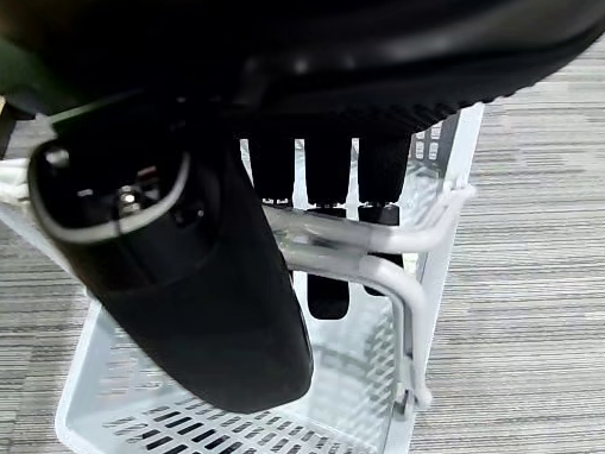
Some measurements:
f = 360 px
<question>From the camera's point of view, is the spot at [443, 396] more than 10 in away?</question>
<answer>Yep</answer>
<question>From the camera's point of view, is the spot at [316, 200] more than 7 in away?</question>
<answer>Nope</answer>
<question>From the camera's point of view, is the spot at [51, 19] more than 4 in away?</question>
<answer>Nope</answer>
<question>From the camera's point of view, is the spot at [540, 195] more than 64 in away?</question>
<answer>Nope</answer>
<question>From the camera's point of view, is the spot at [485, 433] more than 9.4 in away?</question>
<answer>Yep</answer>
